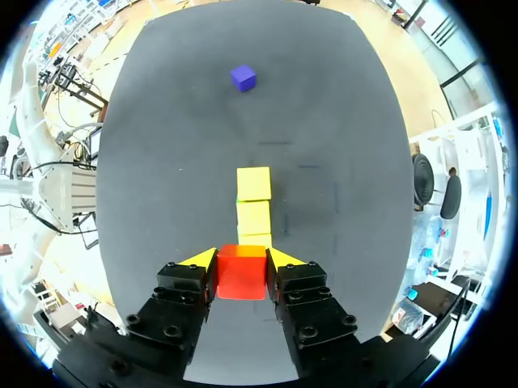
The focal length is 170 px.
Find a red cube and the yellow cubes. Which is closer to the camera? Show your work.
Red cube: at (241, 274), depth: about 9.2 cm
Yellow cubes: at (255, 198), depth: about 15.6 cm
Comparison: 9.2 < 15.6
Closer: red cube
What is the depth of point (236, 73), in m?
0.225
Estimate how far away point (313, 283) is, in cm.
6.2
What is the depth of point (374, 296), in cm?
22.7
